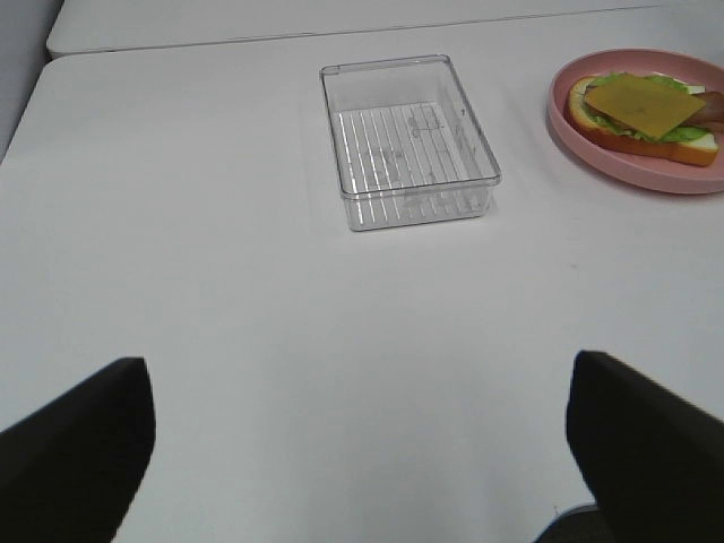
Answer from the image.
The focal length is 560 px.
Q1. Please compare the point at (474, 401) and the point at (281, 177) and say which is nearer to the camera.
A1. The point at (474, 401).

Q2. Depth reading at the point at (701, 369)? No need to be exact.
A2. 393 mm.

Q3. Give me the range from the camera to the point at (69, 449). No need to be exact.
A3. 88 mm.

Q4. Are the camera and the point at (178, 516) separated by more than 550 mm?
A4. No.

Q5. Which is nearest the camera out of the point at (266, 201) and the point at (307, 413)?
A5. The point at (307, 413).

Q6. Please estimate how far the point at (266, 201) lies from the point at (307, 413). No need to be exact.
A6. 208 mm.

